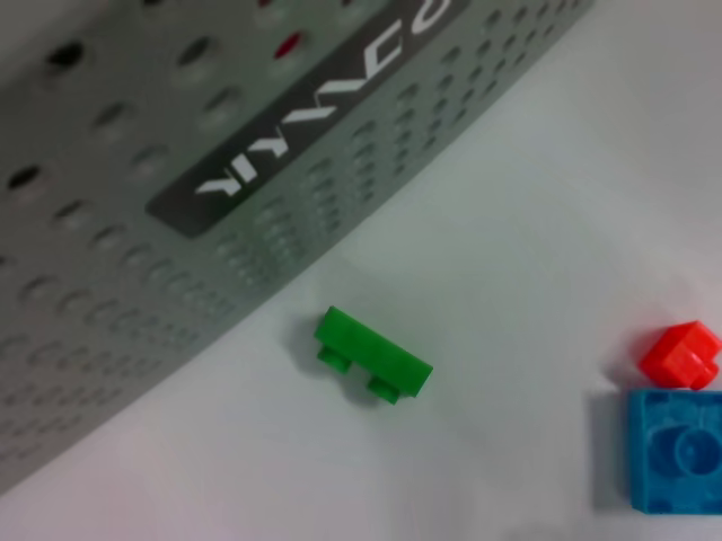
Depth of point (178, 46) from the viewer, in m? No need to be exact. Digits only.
0.07
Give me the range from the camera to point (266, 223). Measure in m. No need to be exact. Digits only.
0.13
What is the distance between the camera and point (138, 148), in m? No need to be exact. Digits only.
0.08
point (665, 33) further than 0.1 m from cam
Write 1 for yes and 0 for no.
1
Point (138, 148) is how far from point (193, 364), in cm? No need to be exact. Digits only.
13
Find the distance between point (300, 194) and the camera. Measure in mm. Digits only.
133
